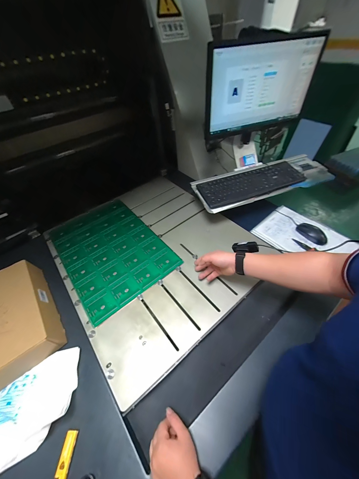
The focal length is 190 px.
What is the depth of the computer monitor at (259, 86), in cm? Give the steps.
Edges: (207, 46), (325, 46)
Physical size ≈ 40.5 cm
Apparent size = 325 − 207 = 118 px
Depth = focal length × physical size ÷ apparent size = 190 × 40.5 ÷ 118 = 65.2 cm
